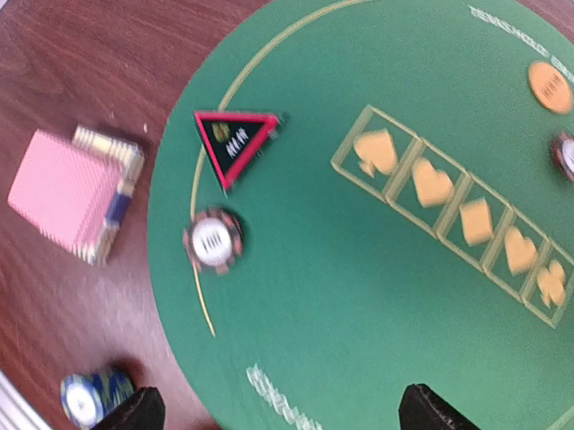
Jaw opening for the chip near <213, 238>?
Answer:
4.1 cm.
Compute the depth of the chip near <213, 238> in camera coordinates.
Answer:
22.2 cm.
